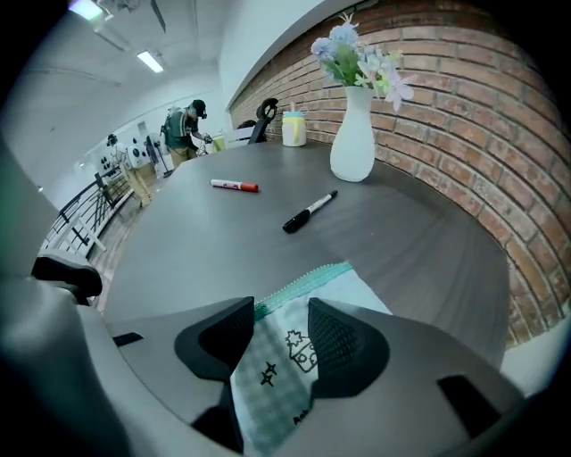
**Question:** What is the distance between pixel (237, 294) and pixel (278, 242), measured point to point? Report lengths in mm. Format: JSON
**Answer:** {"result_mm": 81}

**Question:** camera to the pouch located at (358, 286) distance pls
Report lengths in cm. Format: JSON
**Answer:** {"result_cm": 11.1}

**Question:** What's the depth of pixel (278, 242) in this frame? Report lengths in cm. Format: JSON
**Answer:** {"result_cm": 17.5}

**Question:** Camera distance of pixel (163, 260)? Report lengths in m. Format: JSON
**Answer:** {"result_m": 0.164}

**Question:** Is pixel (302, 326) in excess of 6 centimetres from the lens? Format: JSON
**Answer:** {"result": true}

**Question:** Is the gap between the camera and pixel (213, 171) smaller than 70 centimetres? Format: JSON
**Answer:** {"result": true}

